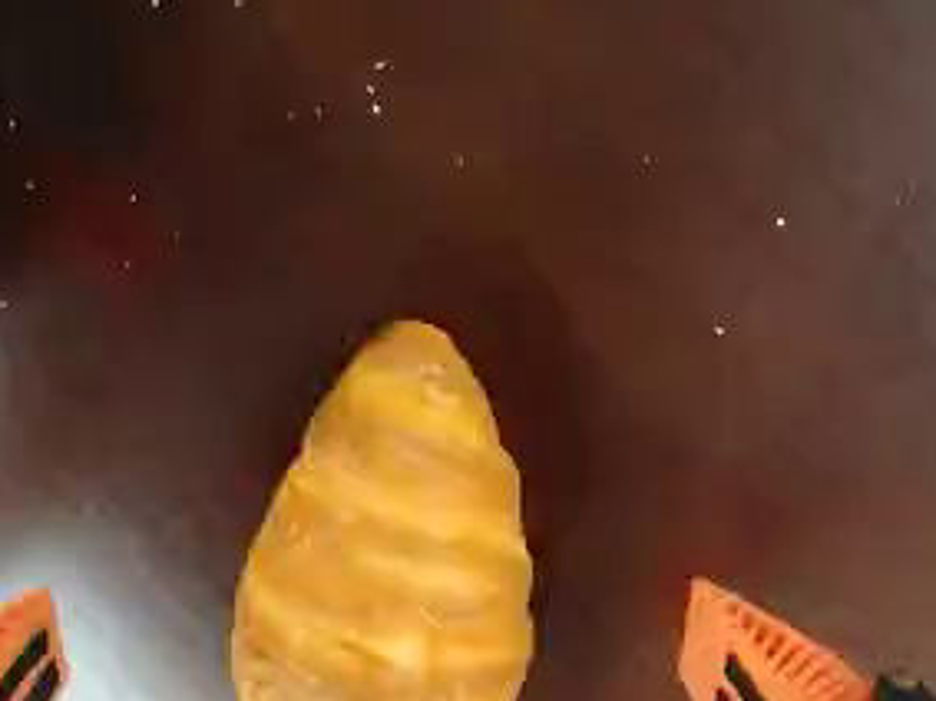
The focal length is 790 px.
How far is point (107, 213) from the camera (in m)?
0.196
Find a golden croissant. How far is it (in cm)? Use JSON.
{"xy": [382, 633], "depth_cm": 16.0}
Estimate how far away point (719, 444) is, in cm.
17.9
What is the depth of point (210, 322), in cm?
19.8
